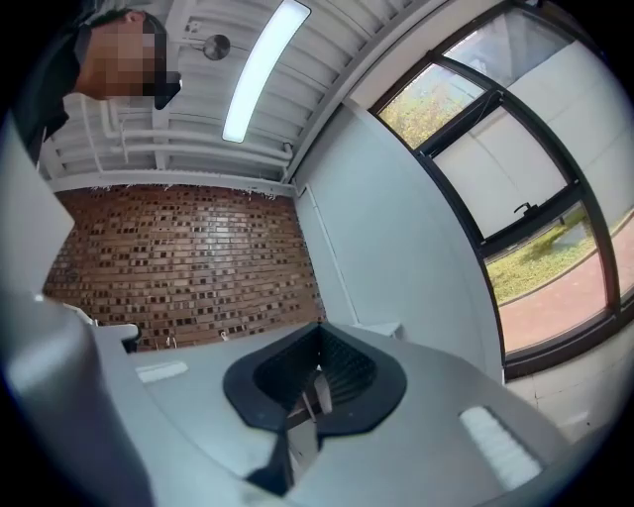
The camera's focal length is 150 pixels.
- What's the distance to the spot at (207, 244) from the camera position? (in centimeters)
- ~115.4 centimeters.
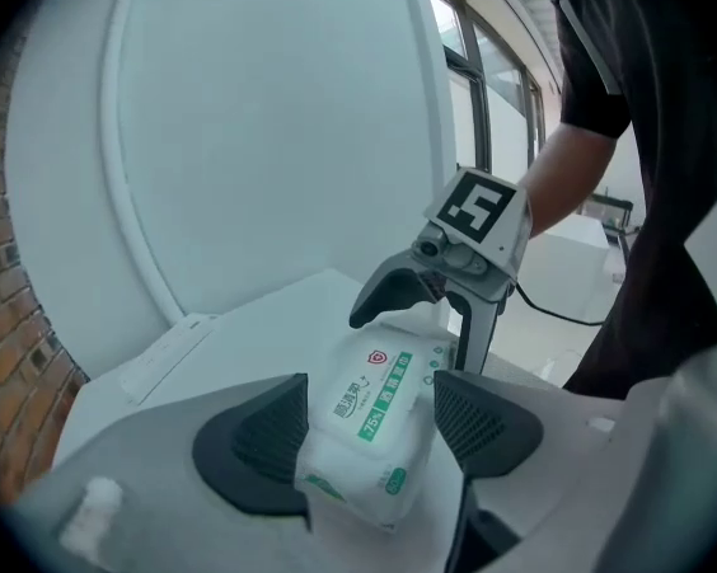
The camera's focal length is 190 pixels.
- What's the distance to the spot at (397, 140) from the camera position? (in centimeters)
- ~49.3 centimeters.
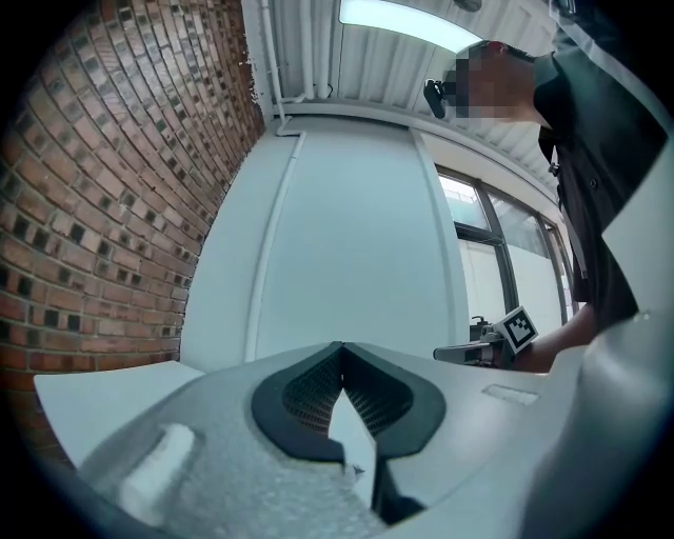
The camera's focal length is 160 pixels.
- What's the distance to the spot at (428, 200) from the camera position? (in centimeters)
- ~88.4 centimeters.
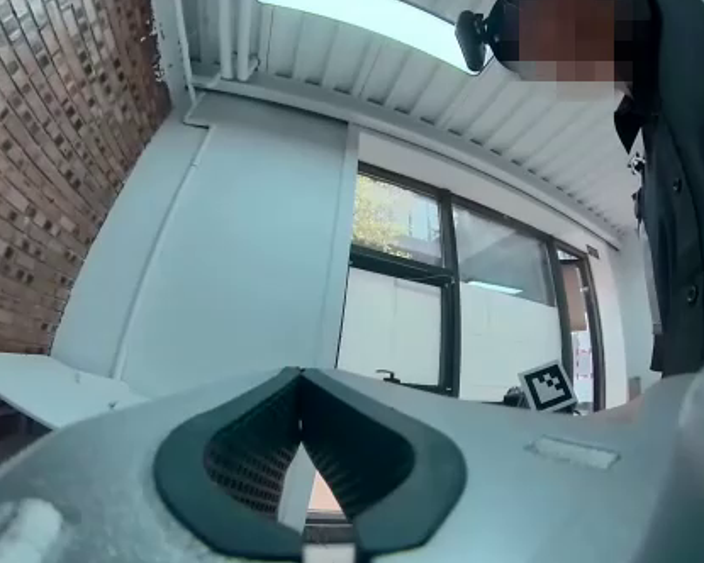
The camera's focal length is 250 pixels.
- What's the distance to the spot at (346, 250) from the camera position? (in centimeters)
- ~140.6 centimeters.
